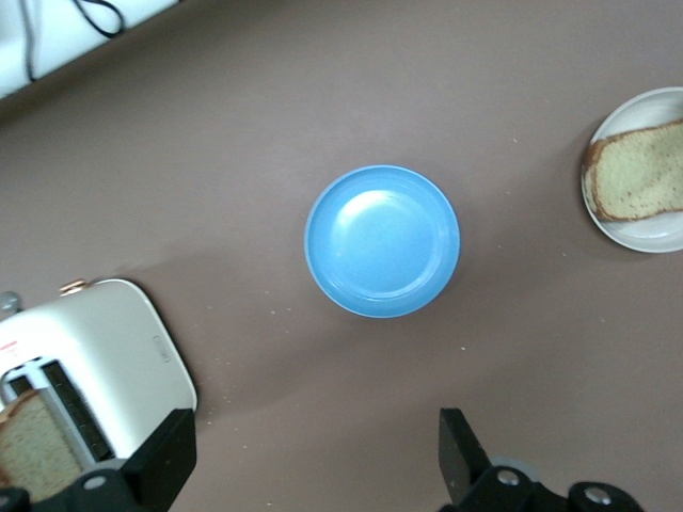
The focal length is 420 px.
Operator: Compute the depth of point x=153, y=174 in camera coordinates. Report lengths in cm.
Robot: approx. 56 centimeters
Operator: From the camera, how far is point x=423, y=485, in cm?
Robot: approx. 61 centimeters
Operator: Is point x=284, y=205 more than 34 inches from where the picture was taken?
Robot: nope
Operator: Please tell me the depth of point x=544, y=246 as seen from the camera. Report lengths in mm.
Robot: approx. 546 millimeters
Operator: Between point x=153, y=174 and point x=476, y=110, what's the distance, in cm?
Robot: approx. 44 centimeters
